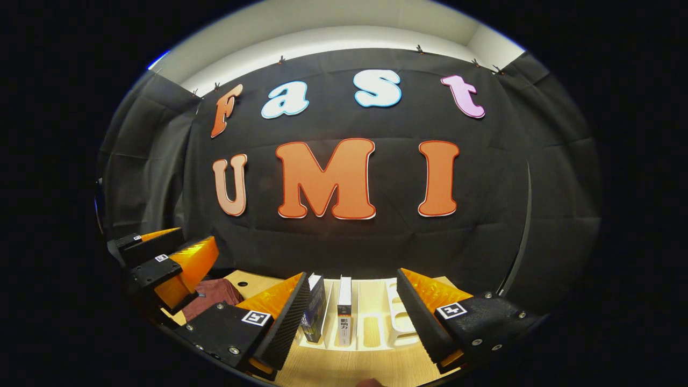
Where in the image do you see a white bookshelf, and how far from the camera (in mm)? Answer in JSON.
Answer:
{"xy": [400, 320], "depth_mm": 294}

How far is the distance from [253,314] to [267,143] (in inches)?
26.80

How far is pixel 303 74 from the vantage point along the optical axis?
609 millimetres

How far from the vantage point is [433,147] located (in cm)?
53.3

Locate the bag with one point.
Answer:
(215, 295)

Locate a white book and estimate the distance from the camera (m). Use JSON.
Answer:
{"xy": [344, 317], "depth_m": 0.284}

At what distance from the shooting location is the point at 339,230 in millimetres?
605

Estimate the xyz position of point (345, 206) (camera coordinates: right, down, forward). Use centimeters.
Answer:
(0.4, 2.9, 57.8)

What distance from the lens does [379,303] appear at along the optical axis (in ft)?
1.526

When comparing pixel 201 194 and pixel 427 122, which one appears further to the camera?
pixel 201 194

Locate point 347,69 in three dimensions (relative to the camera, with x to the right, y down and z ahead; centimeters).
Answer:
(1.2, -66.8, 57.9)

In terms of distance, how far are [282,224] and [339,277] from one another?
1.162 ft

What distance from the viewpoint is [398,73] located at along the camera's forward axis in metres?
0.547

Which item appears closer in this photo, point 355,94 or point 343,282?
point 343,282

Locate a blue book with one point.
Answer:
(313, 317)

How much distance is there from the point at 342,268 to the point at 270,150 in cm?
60.3

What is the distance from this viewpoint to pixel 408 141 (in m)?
0.545

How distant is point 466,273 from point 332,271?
64.2cm

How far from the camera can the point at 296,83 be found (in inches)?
24.22

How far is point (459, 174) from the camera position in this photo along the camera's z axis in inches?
21.07

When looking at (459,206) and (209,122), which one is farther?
(209,122)
